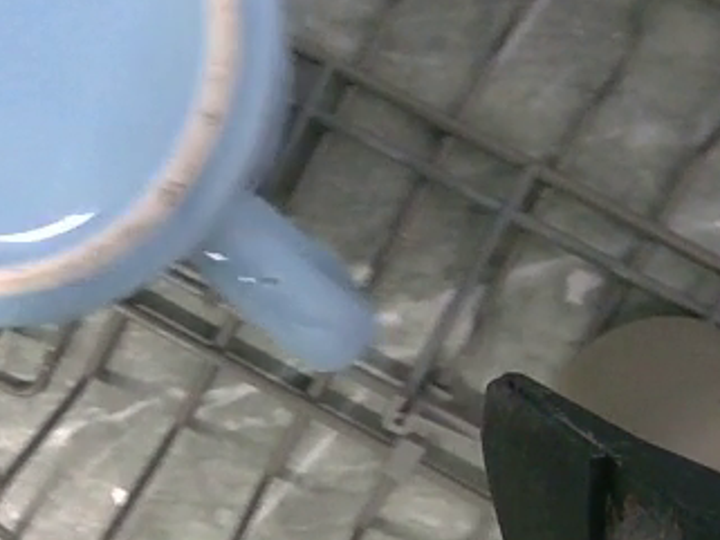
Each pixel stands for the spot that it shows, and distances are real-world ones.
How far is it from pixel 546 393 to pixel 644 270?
0.387 feet

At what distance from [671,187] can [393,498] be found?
0.11m

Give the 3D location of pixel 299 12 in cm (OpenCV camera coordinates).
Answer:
(-1.7, -6.9, 23.6)

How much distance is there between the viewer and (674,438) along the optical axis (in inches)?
7.35

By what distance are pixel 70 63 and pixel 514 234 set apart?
5.25 inches

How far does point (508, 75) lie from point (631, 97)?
0.03 m

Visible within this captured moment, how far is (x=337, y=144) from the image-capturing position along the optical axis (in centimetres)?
23.9

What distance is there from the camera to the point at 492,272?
24.2 cm

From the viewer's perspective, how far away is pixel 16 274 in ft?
0.48

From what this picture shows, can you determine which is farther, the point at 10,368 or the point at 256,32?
the point at 10,368

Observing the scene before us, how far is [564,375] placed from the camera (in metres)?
0.23

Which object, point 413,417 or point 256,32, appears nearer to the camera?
point 256,32

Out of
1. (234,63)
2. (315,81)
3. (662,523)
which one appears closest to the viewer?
(662,523)

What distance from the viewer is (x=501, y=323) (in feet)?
0.80

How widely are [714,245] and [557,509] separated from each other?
143 millimetres

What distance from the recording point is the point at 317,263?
0.17 meters

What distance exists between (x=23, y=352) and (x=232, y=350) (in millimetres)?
61

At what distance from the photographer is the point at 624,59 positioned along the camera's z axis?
0.24 metres

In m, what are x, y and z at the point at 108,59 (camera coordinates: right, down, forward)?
(-0.043, -0.036, 0.146)

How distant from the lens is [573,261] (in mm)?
242

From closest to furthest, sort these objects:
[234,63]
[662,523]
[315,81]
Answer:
[662,523]
[234,63]
[315,81]

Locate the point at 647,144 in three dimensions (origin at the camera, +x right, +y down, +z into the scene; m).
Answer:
(0.074, -0.033, 0.239)

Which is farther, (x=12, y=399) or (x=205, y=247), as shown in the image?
(x=12, y=399)
